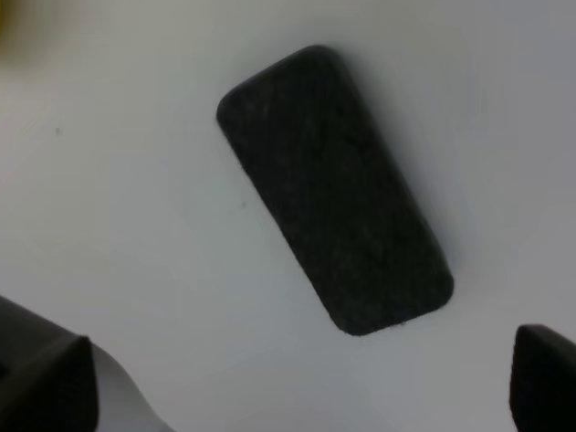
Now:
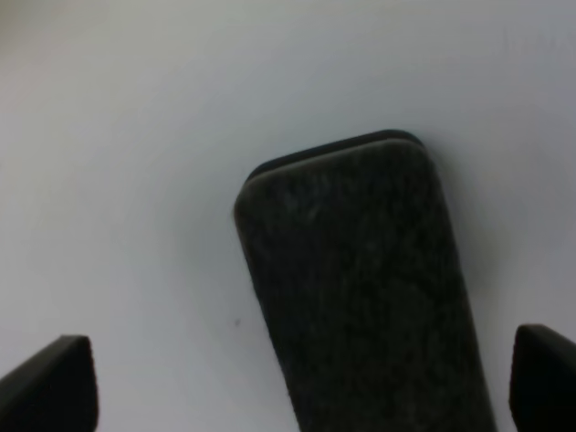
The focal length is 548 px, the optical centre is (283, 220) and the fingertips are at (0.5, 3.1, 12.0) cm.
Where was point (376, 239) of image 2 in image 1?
[311, 117]
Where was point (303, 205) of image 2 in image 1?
[258, 105]
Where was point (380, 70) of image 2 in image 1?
out of view
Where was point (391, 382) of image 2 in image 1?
[347, 213]
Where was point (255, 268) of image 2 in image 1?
[239, 153]
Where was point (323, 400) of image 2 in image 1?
[306, 236]
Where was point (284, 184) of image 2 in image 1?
[243, 94]
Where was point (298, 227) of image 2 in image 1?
[259, 120]
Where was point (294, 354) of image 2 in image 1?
[280, 207]
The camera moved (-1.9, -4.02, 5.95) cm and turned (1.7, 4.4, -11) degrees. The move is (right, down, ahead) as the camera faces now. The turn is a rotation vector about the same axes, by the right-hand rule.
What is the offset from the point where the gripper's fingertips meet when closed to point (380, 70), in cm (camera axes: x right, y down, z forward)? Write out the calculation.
In image 1: out of view, so can't triangulate
Depth: about 13.8 cm
Right of the camera = (x - centre x) * depth / focal length = (380 - 283) * 13.8 / 548 = 2.4 cm
Down from the camera = (y - centre y) * depth / focal length = (70 - 220) * 13.8 / 548 = -3.8 cm
From the fingertips = (right, down, depth) - fingertips = (2.4, -3.8, 13.8) - (0.5, 3.1, 12.0) = (1.9, -6.9, 1.8) cm
Would closing now pinch that exact spot? no
